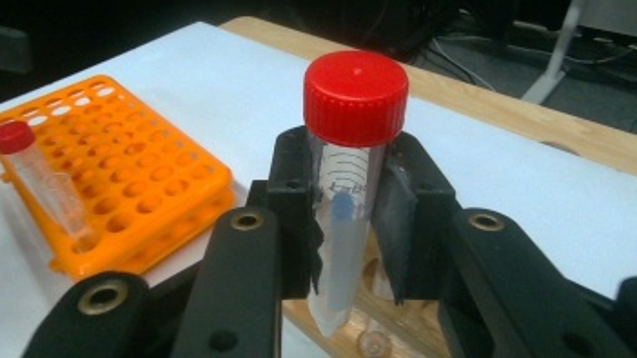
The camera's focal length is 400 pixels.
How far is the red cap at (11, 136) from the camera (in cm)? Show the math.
Actual span: about 1.9 cm
Edge pixels: (6, 124), (19, 152)
Apparent span = sqrt((19 - 6)^2 + (152 - 124)^2) = 31 px
Distance = focal length * actual span / apparent span = 400 * 1.9 / 31 = 24.5 cm
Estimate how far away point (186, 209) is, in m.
0.28
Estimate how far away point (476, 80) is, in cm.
166.7
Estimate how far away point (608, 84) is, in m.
1.57
